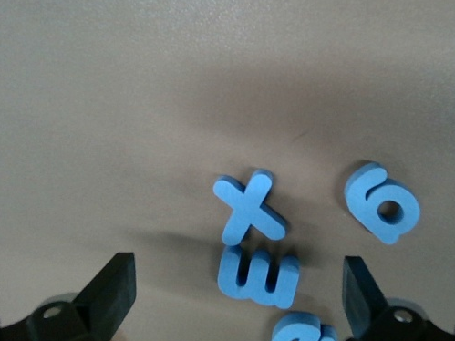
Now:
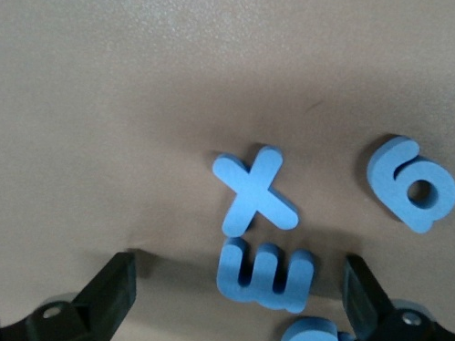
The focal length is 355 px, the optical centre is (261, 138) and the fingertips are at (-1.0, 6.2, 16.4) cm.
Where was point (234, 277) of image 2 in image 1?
[232, 279]
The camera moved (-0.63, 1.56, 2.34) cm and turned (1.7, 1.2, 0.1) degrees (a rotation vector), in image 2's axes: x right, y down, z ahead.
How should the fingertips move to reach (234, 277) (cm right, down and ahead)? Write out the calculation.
Match in image 1: (232, 279)
Lens distortion: small
Corrected for the turn = (232, 279) rotated by (-1.7, -1.2, -0.1) degrees = (224, 292)
Shift in y = 292 - 277 = 15 px
Pixels from centre = 292 - 138 = 154 px
Depth = (focal length * move down - pixels from centre * move ahead) / shift = (355 * 1.56 - 154 * 2.34) / 15 = (553.8 - 360.36) / 15 = 193.44 / 15 = 12.9 cm
Right of the camera = (x - centre x) * depth / focal length = (234 - 261) * 12.9 / 355 = -1.0 cm
Down from the camera = (y - centre y) * depth / focal length = (277 - 138) * 12.9 / 355 = 5.1 cm
From the fingertips = (right, down, depth) - fingertips = (-1.0, 5.1, 12.9) - (-1.0, 6.2, 16.4) = (0.0, -1.1, -3.5) cm
Between the fingers? maybe
